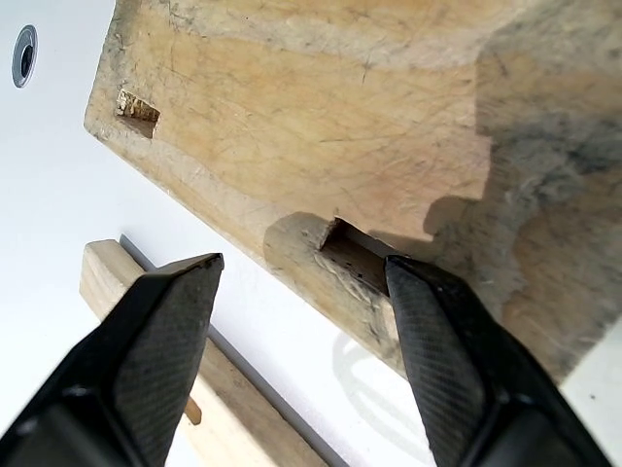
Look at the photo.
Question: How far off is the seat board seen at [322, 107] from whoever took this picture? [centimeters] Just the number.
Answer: 9.9

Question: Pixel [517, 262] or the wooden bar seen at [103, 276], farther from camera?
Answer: wooden bar seen at [103, 276]

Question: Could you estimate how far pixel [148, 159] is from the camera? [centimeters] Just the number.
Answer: 14.3

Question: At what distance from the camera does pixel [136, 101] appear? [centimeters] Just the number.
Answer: 14.8

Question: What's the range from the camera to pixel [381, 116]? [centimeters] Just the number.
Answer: 9.0

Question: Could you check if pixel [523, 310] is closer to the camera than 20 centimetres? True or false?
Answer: True.

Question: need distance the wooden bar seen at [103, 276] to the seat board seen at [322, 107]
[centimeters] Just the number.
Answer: 15.5

